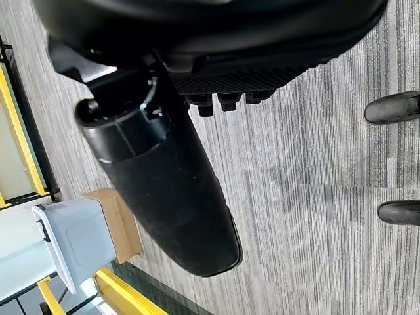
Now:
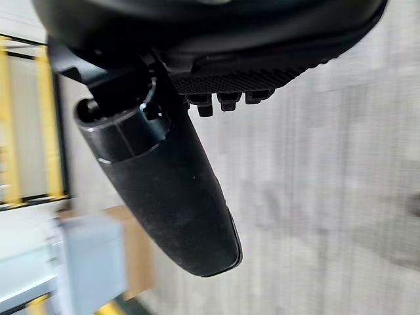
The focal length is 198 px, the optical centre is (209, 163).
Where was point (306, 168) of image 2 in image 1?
[226, 125]
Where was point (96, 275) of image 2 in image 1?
[85, 246]
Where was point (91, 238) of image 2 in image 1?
[73, 216]
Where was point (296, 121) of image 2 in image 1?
hidden
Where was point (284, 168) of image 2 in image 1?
[213, 127]
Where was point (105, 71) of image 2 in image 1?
on the gripper
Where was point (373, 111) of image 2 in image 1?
hidden
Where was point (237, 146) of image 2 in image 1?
hidden
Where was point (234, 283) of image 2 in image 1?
hidden
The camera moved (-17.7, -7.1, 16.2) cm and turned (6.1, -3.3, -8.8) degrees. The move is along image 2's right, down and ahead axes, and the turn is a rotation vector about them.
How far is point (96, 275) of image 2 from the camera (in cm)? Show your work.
Match in image 1: (85, 246)
Lens distortion: small
Corrected for the turn = (85, 246) rotated by (-6.1, 3.3, 8.8) degrees = (82, 249)
Shift in y = 249 - 275 = -26 px
Pixels from centre = 249 - 163 = 86 px
Depth = (focal length * move down - pixels from centre * move ahead) / shift = (198 * (-7.1) - 86 * 16.2) / (-26) = (-1405.8 - 1393.2) / (-26) = -2799 / (-26) = 107.7 cm
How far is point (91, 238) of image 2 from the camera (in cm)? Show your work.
Match in image 1: (73, 216)
Lens distortion: small
Corrected for the turn = (73, 216) rotated by (-6.1, 3.3, 8.8) degrees = (78, 216)
Shift in y = 216 - 238 = -22 px
Pixels from centre = 216 - 163 = 53 px
Depth = (focal length * move down - pixels from centre * move ahead) / shift = (198 * (-7.1) - 53 * 16.2) / (-22) = (-1405.8 - 858.6) / (-22) = -2264.4 / (-22) = 102.9 cm
